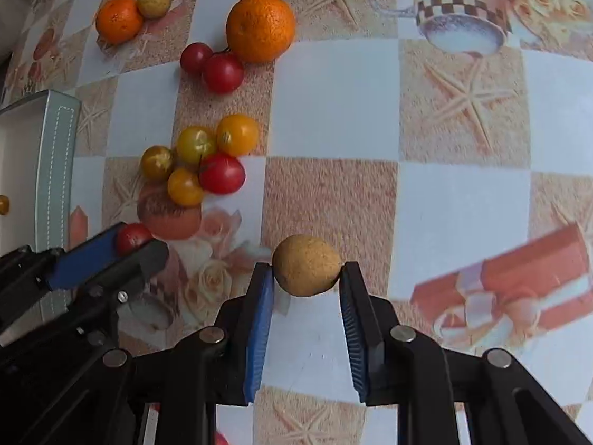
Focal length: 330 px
What's the actual width across the brown fruit @ (x=307, y=265) in centimetres? Just the number. Answer: 2.5
